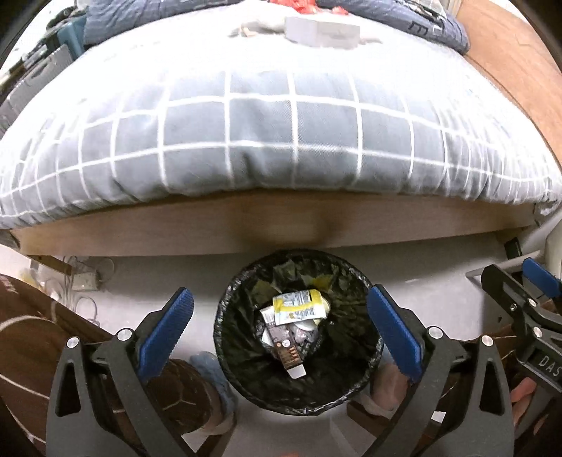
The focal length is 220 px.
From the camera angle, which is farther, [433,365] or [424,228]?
[424,228]

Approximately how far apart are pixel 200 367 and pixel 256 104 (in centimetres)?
57.7

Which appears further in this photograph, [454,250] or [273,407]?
[454,250]

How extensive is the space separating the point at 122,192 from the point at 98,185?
0.03m

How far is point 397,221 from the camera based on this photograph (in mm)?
284

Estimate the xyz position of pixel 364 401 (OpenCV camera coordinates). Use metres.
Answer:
(0.200, 0.400, 0.361)

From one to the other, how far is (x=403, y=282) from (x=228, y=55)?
718 millimetres

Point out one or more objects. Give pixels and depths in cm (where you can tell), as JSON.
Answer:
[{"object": "black bag", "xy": [242, 373], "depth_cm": 30.1}, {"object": "dark brown packet", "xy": [286, 352], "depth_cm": 43.4}, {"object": "grey checked duvet", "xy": [281, 134], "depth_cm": 13.7}, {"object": "socket strip", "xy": [84, 281]}]

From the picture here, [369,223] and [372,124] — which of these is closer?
[372,124]

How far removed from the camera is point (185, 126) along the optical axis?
0.13 meters

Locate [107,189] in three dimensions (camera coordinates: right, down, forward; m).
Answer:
(-0.148, -0.036, 0.141)

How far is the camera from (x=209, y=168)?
0.14 metres

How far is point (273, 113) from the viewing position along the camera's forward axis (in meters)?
0.13

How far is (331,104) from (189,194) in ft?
0.41

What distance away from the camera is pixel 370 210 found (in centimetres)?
24.6

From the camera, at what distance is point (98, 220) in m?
0.21

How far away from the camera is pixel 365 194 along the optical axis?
210 mm

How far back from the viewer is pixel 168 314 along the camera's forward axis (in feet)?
0.27
